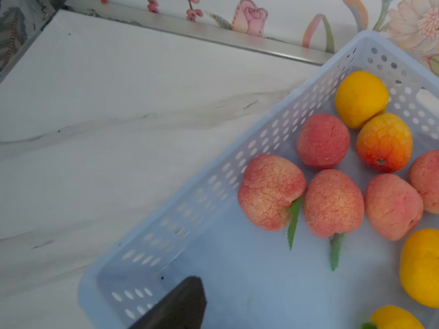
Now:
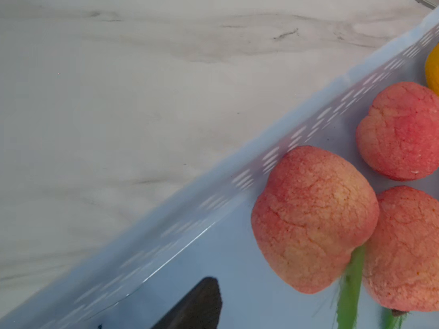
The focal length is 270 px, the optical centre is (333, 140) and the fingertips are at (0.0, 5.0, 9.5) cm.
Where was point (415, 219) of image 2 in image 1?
[325, 180]
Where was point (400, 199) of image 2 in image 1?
[319, 174]
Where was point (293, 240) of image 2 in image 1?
[256, 195]
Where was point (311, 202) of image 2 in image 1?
[262, 175]
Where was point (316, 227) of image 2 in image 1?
[266, 186]
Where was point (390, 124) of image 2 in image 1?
[305, 135]
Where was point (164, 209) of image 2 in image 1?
[182, 190]
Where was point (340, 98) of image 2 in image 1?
[270, 125]
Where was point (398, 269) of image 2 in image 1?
[316, 205]
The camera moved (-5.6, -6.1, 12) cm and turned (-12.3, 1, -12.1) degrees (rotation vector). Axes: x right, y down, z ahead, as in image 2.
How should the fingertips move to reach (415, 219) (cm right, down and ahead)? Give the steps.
Match in image 1: (325, 180)
Lens distortion: small
With the camera's turn undone = (325, 180) rotated by (12.3, -1, 12.1) degrees = (318, 119)
Shift in y = 119 - 219 = -100 px
Pixels from centre = 119 - 140 = -21 px
Depth = (focal length * move down - pixels from centre * move ahead) / shift = (270 * (-6.1) - (-21) * 12) / (-100) = (-1647 - (-252)) / (-100) = -1395 / (-100) = 13.9 cm
Right of the camera: about 4.3 cm
Down from the camera: about 3.8 cm
Offset = (right, down, depth) - fingertips = (4.3, 3.8, 13.9) - (0.0, 5.0, 9.5) = (4.3, -1.2, 4.4) cm
If I closed now, would that point be between the fingertips? no
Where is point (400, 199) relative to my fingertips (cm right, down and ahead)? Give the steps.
Match in image 1: (319, 174)
Lens distortion: small
With the camera's turn undone = (319, 174) rotated by (12.3, -1, 12.1) degrees = (314, 112)
Shift in y = 112 - 199 = -87 px
Pixels from centre = 112 - 140 = -28 px
Depth = (focal length * move down - pixels from centre * move ahead) / shift = (270 * (-6.1) - (-28) * 12) / (-87) = (-1647 - (-336)) / (-87) = -1311 / (-87) = 15.1 cm
Right of the camera: about 3.8 cm
Down from the camera: about 3.1 cm
Offset = (right, down, depth) - fingertips = (3.8, 3.1, 15.1) - (0.0, 5.0, 9.5) = (3.8, -1.9, 5.6) cm
If I closed now, would that point be between the fingertips? no
